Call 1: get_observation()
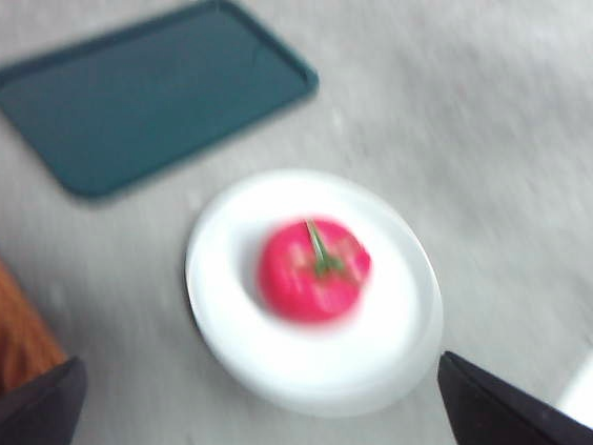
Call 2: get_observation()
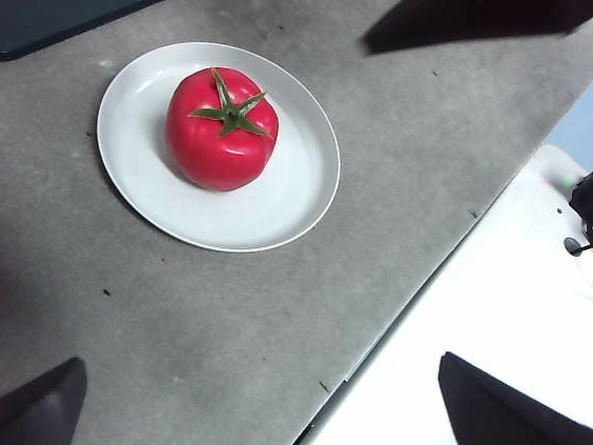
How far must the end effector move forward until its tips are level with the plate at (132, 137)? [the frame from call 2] 260 mm
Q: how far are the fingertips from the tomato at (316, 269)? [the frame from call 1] 187 mm
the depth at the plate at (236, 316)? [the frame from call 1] 336 mm
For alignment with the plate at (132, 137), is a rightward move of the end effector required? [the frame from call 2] no
